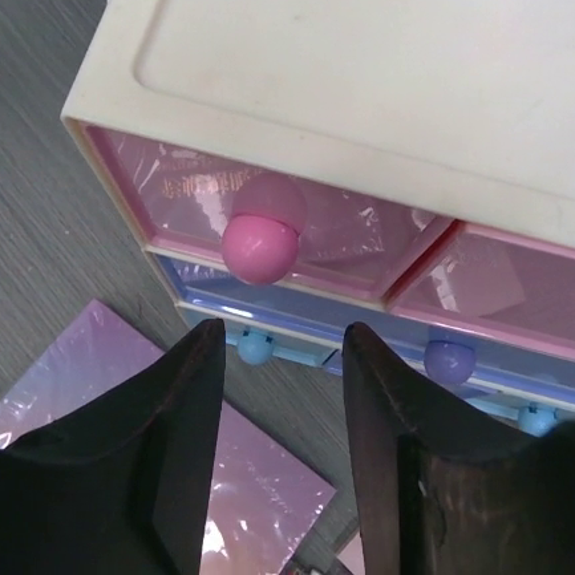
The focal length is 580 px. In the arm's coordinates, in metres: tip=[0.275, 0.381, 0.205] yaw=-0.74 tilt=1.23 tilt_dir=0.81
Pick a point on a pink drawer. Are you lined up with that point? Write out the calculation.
Pink drawer: pixel (258, 222)
Going straight down, the gripper lands at: (264, 409)
Error right in the picture ≈ -0.006 m
Error up in the picture ≈ 0.020 m
Picture right, in the arm's axes = (cos(yaw), sin(yaw)) = (cos(-0.74), sin(-0.74)) = (0.738, -0.674)
Picture up, in the arm's axes = (-sin(yaw), cos(yaw)) = (0.674, 0.738)
Move = error right × picture right + error up × picture up = -0.006 × (0.738, -0.674) + 0.020 × (0.674, 0.738) = (0.009, 0.019) m
New position = tip + move = (0.275, 0.381) + (0.009, 0.019) = (0.284, 0.400) m
Distance to move = √(0.009² + 0.019²) = 0.021 m
Lined up (within 0.02 m)? 0.021 ≥ 0.02, so no
